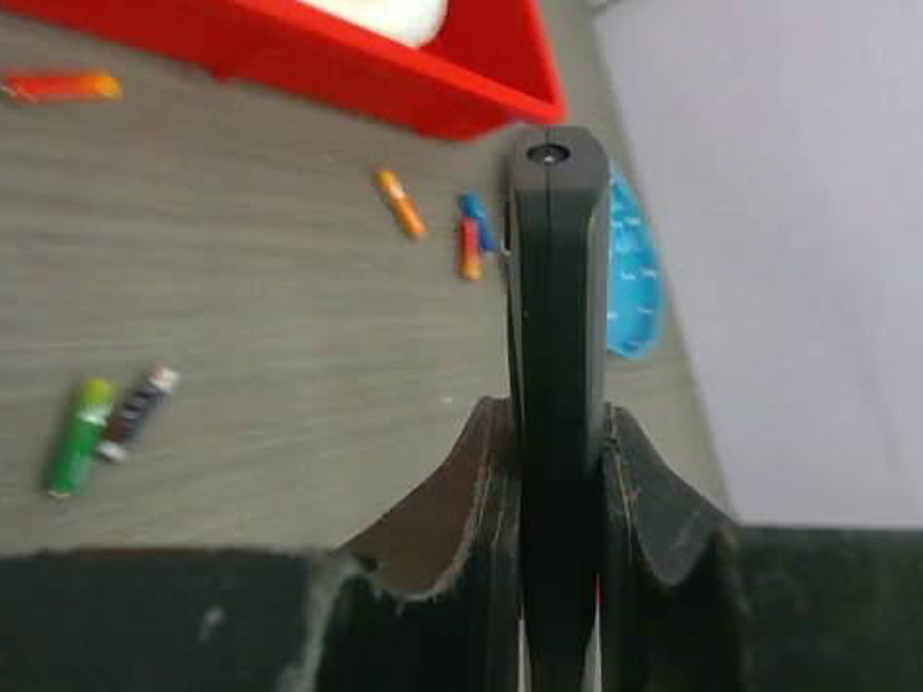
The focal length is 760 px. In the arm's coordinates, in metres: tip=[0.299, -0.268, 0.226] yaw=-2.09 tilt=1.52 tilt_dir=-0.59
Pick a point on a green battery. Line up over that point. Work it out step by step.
Green battery: at (95, 398)
Where the gripper would land: (37, 596)
Gap right in the image: about -0.010 m, ignoring height (the point only appears right of the landing spot because of the viewpoint)
Gap up in the image: about 0.064 m
Image right, in the arm's axes = (cos(yaw), sin(yaw)) = (cos(-2.09), sin(-2.09)) = (-0.496, -0.868)
Image up, in the arm's axes = (-sin(yaw), cos(yaw)) = (0.868, -0.496)
Move = gap right * image right + gap up * image up = -0.010 * (-0.496, -0.868) + 0.064 * (0.868, -0.496) = (0.061, -0.023) m
New position = tip + move = (0.299, -0.268) + (0.061, -0.023) = (0.360, -0.291) m
Length of the move = sqrt(0.061^2 + (-0.023)^2) = 0.065 m
Already lined up (within 0.02 m)? 0.065 >= 0.02, so no
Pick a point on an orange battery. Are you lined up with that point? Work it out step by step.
Orange battery: at (406, 214)
Where the gripper would land: (37, 596)
Gap right in the image: about 0.105 m
Gap up in the image: about 0.239 m
Image right, in the arm's axes = (cos(yaw), sin(yaw)) = (cos(-2.09), sin(-2.09)) = (-0.496, -0.868)
Image up, in the arm's axes = (-sin(yaw), cos(yaw)) = (0.868, -0.496)
Move = gap right * image right + gap up * image up = 0.105 * (-0.496, -0.868) + 0.239 * (0.868, -0.496) = (0.155, -0.210) m
New position = tip + move = (0.299, -0.268) + (0.155, -0.210) = (0.454, -0.478) m
Length of the move = sqrt(0.155^2 + (-0.210)^2) = 0.261 m
Lined up (within 0.02 m)? 0.261 >= 0.02, so no
